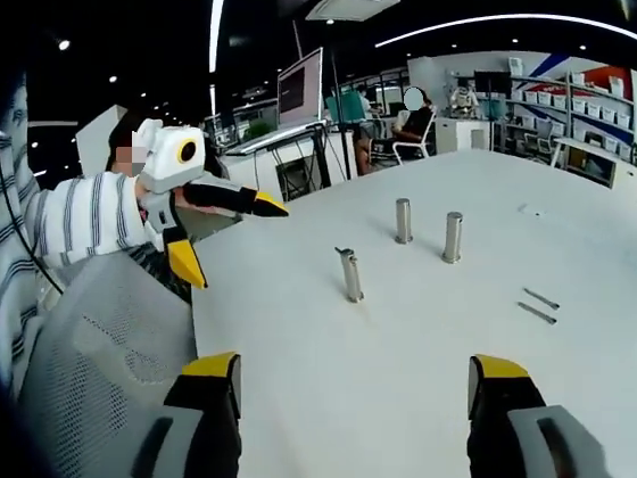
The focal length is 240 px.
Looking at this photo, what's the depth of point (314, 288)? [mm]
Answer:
294 mm or so.
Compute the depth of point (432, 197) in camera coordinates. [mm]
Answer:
Estimated at 461 mm.
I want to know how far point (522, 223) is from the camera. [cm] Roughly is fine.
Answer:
About 31 cm from the camera.
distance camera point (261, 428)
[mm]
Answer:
I'd estimate 147 mm.
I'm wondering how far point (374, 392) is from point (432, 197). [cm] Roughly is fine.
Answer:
Approximately 42 cm.
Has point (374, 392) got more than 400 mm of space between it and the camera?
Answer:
no
